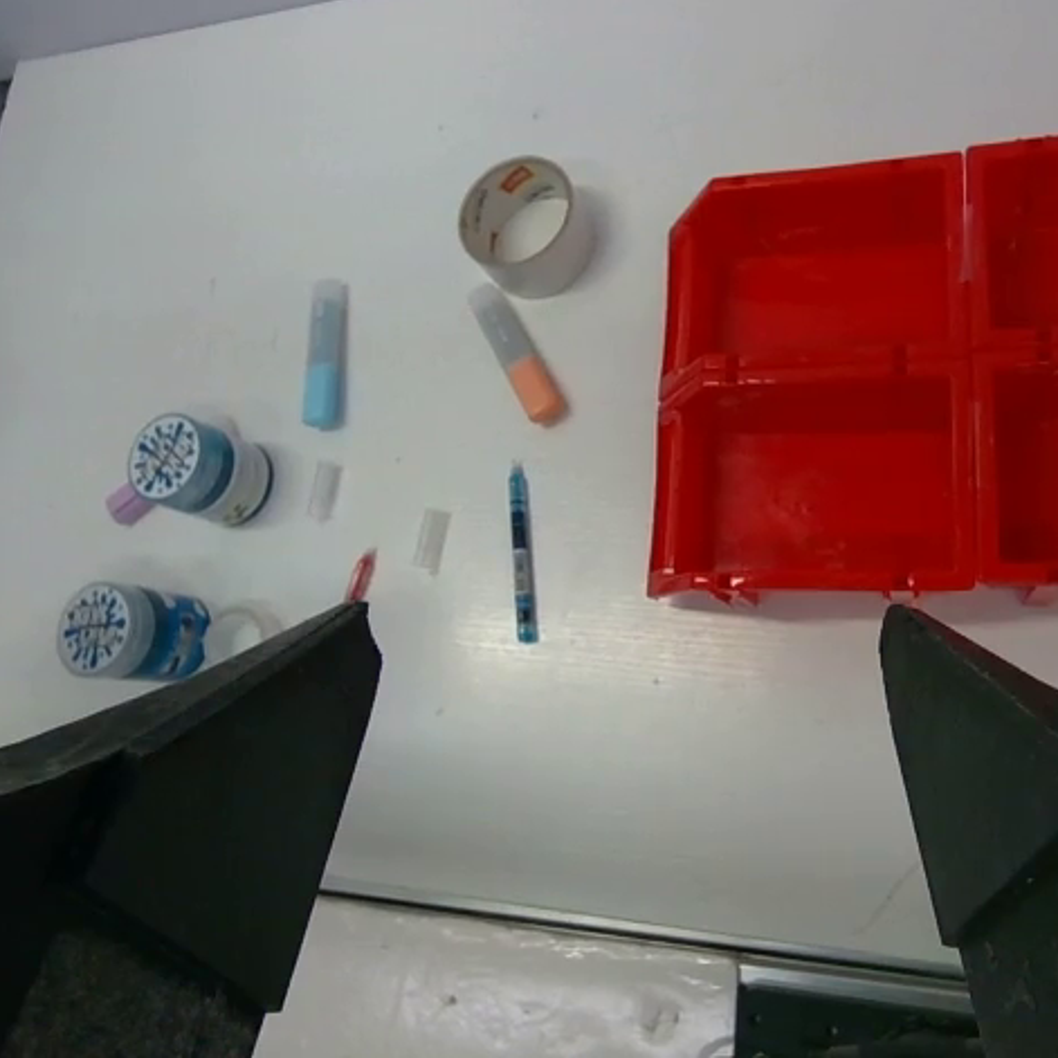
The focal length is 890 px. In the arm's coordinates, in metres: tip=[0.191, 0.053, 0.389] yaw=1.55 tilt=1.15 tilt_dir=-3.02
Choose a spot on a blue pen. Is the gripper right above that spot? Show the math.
Blue pen: at (529, 630)
Spot straight below the gripper: (848, 710)
Error right in the picture: about -0.198 m
Error up in the picture: about 0.051 m
Picture right, in the arm's axes = (cos(yaw), sin(yaw)) = (cos(1.55), sin(1.55)) = (0.021, 1.000)
Picture up, in the arm's axes = (-sin(yaw), cos(yaw)) = (-1.000, 0.021)
Move = error right * picture right + error up * picture up = -0.198 * (0.021, 1.000) + 0.051 * (-1.000, 0.021) = (-0.055, -0.197) m
New position = tip + move = (0.191, 0.053) + (-0.055, -0.197) = (0.136, -0.144) m
Length of the move = sqrt((-0.055)^2 + (-0.197)^2) = 0.205 m
Lined up (within 0.02 m)? 0.205 >= 0.02, so no
